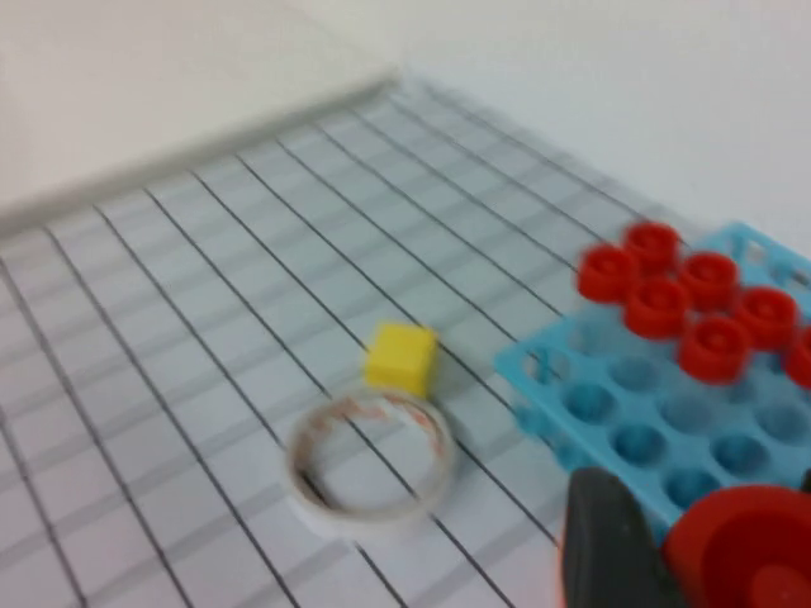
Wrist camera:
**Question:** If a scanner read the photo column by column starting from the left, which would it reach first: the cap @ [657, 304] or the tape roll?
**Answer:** the tape roll

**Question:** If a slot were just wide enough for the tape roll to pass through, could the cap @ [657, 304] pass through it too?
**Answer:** yes

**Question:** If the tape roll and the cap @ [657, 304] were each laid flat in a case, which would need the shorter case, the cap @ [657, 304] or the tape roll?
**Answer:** the cap

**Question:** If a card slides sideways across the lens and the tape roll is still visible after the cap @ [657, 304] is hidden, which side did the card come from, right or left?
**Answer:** right

